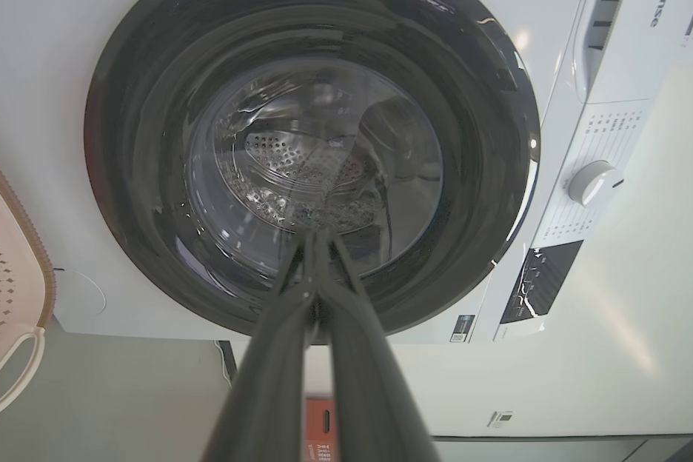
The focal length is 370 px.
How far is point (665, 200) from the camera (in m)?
0.503
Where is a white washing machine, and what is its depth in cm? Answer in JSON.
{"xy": [223, 86], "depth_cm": 39.6}
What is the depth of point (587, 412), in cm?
88.1
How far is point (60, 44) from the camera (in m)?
0.375
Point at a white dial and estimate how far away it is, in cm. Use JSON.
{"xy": [596, 181], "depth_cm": 43.2}
